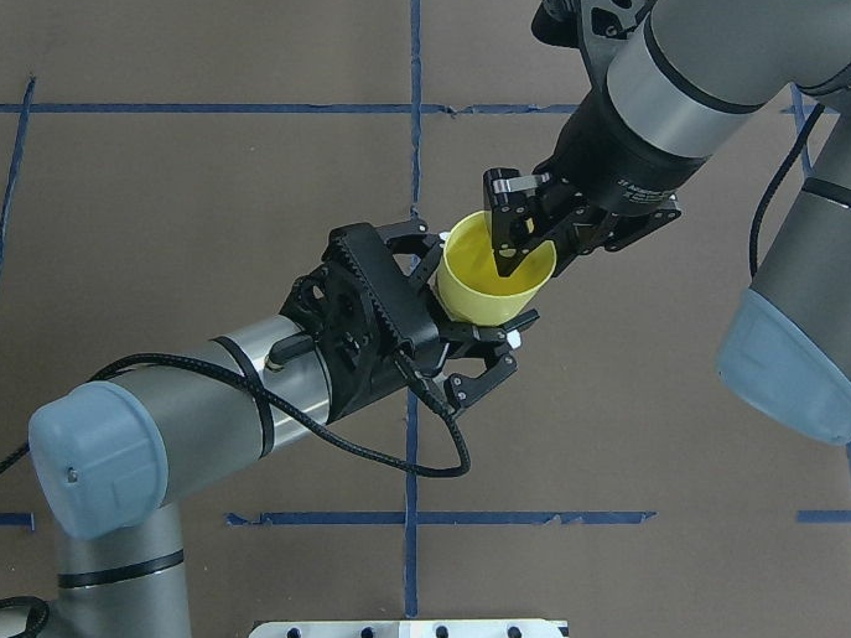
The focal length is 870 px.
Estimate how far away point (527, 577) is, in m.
0.738
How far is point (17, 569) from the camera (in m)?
0.739
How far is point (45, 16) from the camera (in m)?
0.933
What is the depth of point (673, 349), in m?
0.810
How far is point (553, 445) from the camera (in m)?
0.783
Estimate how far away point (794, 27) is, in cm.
37.8
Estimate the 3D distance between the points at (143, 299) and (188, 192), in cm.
11.4
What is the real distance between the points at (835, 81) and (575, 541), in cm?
50.2
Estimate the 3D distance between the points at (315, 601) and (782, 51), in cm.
58.7
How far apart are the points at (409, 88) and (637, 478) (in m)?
0.441
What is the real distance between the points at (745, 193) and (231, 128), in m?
0.525
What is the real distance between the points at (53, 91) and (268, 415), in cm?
57.0
